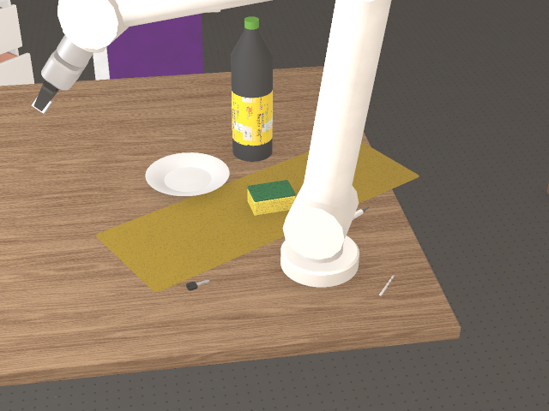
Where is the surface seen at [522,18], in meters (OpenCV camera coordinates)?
(1.240, -0.936, 4.562)

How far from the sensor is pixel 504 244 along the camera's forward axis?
294.7 centimetres

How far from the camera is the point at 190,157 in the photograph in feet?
6.492

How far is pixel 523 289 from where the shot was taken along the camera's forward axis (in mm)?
2752

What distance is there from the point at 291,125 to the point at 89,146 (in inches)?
18.31

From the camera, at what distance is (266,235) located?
1.763m

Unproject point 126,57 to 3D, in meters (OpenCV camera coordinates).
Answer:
(-0.521, -0.521, 3.217)

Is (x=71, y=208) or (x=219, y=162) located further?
(x=219, y=162)

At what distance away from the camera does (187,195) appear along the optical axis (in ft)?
6.052

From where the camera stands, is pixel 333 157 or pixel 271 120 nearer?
pixel 333 157

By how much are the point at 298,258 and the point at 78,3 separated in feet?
1.898

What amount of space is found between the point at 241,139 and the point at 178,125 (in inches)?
8.82

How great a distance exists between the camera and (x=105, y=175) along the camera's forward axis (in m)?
1.940

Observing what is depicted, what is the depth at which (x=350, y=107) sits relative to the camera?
145.1 centimetres

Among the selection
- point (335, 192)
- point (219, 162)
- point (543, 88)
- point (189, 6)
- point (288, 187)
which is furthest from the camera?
point (543, 88)

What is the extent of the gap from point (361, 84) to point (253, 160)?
599 mm

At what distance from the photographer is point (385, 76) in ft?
13.084
